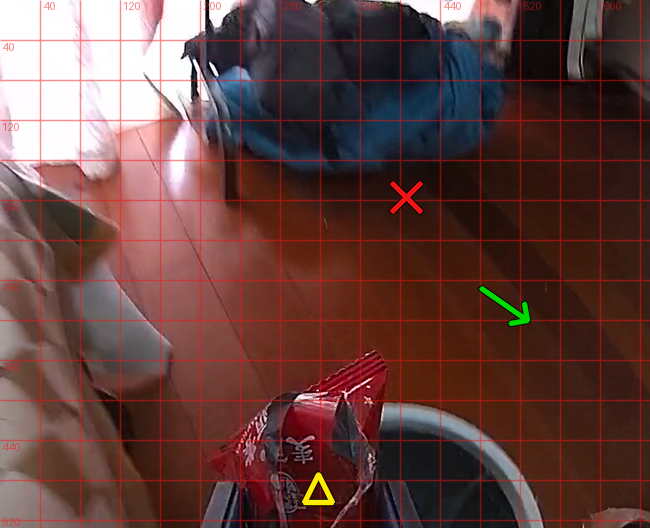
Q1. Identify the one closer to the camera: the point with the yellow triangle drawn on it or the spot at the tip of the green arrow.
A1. the point with the yellow triangle drawn on it

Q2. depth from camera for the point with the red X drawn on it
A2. 99.6 cm

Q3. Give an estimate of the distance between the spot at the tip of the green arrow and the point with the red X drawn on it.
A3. 34.1 cm

